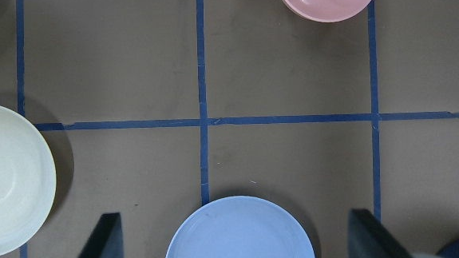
* **side offset from the fingertips to the light blue plate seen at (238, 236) (inches; count right as positive):** +1.2
* **the light blue plate distance along gripper axis (inches):** 12.9
* **the light blue plate vertical offset from gripper line, end-effector frame (inches; count up as positive):** -7.1
